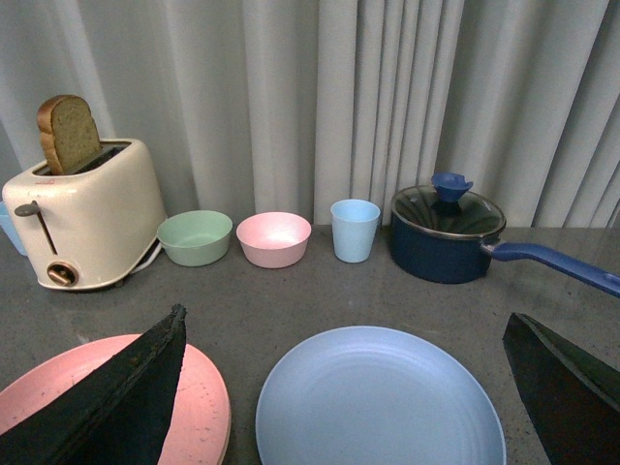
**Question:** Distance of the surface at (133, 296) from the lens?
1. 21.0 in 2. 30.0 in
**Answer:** 1

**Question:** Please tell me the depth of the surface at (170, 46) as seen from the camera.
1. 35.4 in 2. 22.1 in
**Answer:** 2

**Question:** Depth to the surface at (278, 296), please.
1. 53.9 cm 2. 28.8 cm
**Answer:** 1

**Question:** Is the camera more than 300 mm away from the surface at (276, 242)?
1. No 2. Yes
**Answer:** 2

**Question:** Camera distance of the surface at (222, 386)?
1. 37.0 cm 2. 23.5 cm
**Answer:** 1

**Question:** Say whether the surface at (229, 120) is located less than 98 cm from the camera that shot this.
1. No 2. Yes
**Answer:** 2

